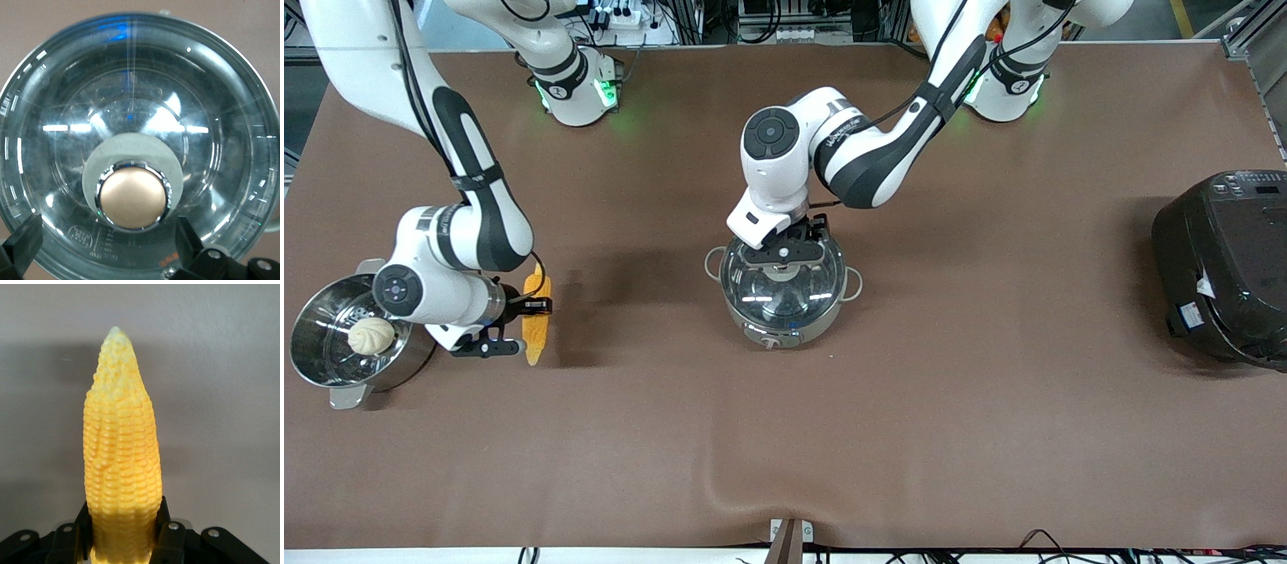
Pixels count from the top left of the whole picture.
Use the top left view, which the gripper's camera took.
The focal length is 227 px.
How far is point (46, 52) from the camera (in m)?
0.173
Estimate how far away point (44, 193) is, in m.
0.212
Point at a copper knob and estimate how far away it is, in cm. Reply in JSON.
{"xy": [131, 196], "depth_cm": 12.7}
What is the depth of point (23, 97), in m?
0.187
